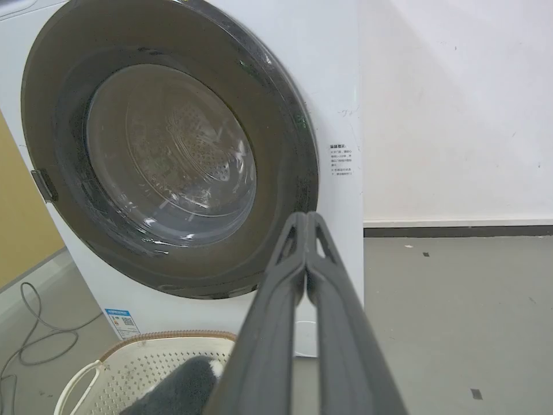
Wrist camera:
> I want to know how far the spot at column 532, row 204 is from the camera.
About 834 millimeters from the camera.
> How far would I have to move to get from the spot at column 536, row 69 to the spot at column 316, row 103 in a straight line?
Just about 731 millimeters.
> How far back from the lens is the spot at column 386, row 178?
Approximately 899 millimeters.
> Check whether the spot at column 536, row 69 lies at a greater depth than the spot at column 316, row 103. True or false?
True.
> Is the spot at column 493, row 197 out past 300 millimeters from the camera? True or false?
True.
